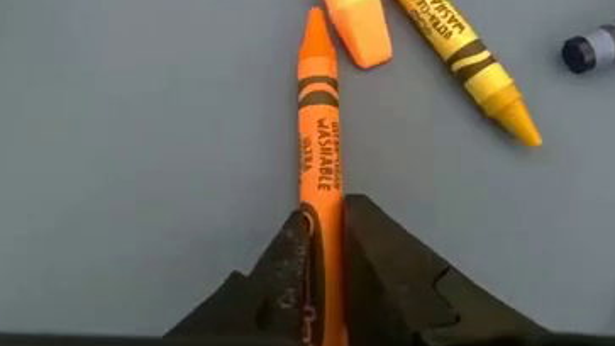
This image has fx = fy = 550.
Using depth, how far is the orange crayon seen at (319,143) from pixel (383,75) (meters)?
about 0.021 meters
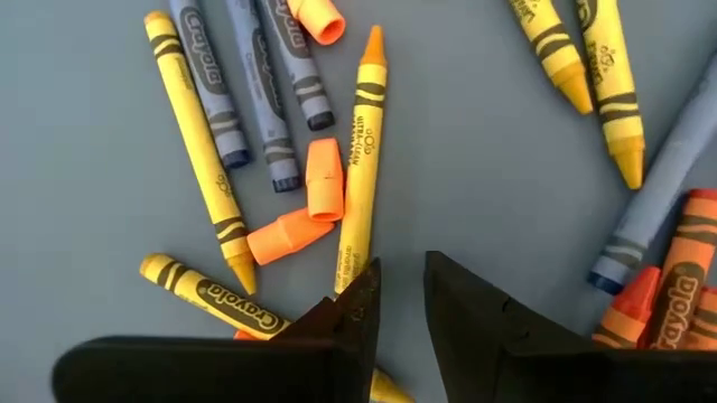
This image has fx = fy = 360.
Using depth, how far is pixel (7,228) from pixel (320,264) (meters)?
about 0.115 meters
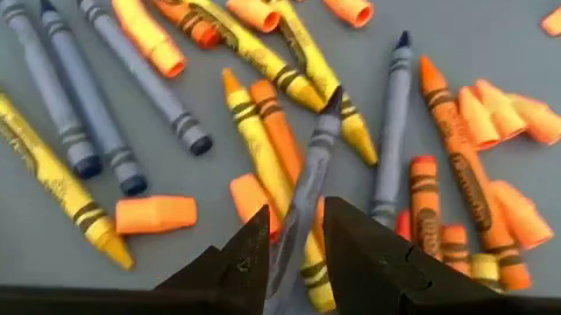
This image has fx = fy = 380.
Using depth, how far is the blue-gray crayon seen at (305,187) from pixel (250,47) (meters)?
about 0.061 meters
